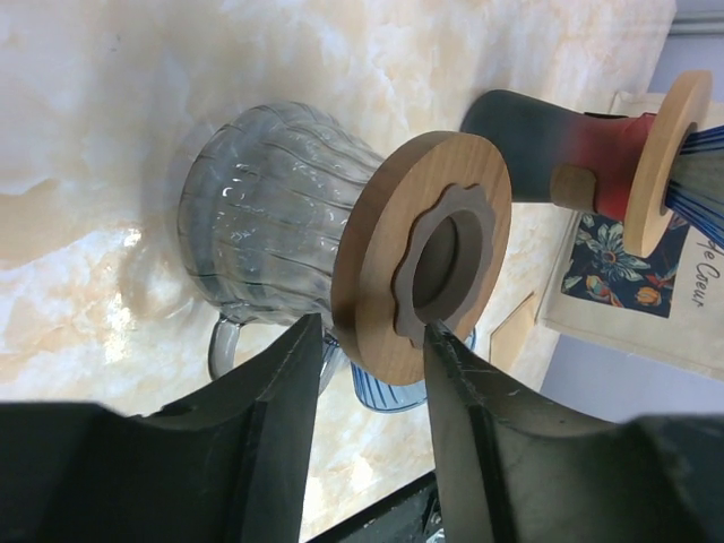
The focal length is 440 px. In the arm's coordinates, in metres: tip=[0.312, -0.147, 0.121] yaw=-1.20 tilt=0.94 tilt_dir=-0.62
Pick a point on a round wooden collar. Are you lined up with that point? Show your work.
Round wooden collar: pixel (684, 106)
Where the gripper would land if it went straight down: (319, 305)
Offset right in the image: about 0.214 m
Offset up in the image: about 0.063 m
Image right, in the arm's axes = (cos(yaw), sin(yaw)) = (cos(-1.20), sin(-1.20)) = (0.362, -0.932)
Image up, in the arm's axes = (-sin(yaw), cos(yaw)) = (0.932, 0.362)
Move = offset right * image right + offset up * image up = 0.214 * (0.362, -0.932) + 0.063 * (0.932, 0.362) = (0.136, -0.177) m
Target = tip + move = (0.312, -0.147) + (0.136, -0.177) = (0.448, -0.324) m
Distance to move = sqrt(0.136^2 + (-0.177)^2) = 0.223 m
Lined up (within 0.02 m)? 0.223 >= 0.02, so no
